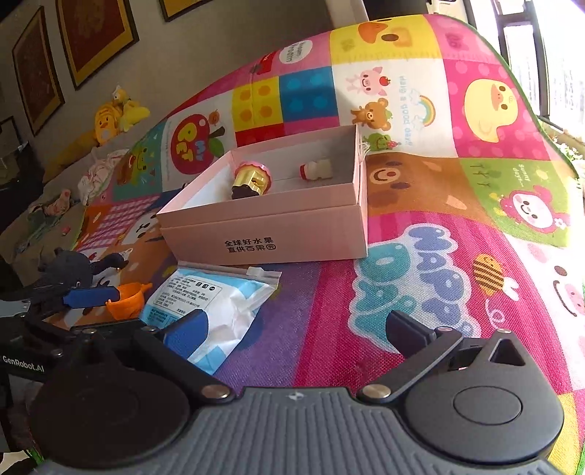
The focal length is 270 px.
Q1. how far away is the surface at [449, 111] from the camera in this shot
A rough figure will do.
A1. around 37 centimetres

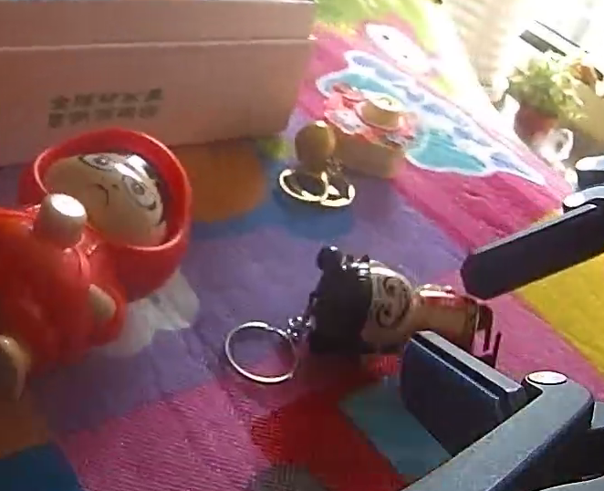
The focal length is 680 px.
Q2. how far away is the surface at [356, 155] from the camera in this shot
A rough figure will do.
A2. around 32 centimetres

